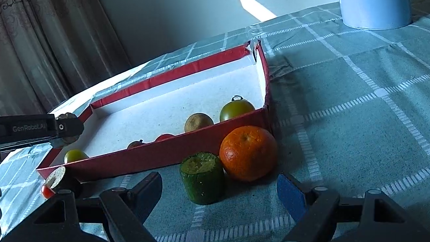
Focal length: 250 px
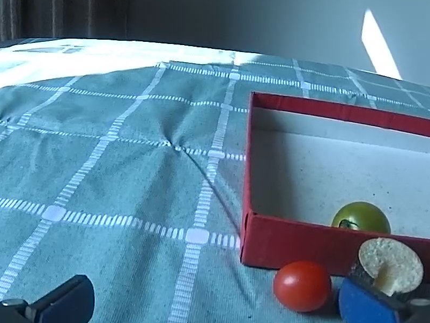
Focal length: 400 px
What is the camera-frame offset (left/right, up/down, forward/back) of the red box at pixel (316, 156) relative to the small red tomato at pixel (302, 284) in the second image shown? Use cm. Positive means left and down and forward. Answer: -4.3, -6.7, 14.6
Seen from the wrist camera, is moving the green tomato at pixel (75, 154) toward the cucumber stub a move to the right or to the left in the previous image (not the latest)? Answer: right
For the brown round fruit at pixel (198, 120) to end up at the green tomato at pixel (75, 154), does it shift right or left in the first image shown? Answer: left
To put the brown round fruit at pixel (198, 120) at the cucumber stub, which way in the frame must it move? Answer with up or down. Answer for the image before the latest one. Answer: down
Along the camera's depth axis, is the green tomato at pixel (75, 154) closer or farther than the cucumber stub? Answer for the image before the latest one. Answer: farther
